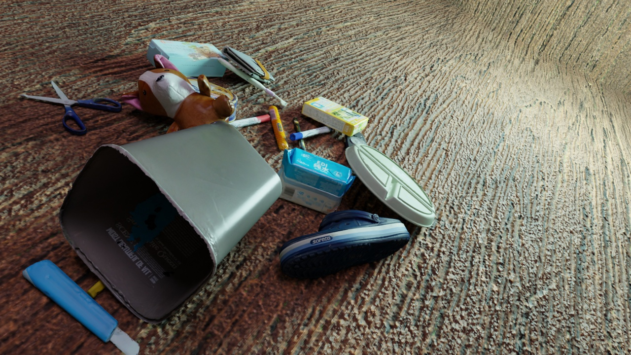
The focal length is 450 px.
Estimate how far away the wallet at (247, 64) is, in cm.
110.0
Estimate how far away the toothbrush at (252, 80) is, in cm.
106.6
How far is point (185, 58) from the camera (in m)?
1.017
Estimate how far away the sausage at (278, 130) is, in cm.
100.0
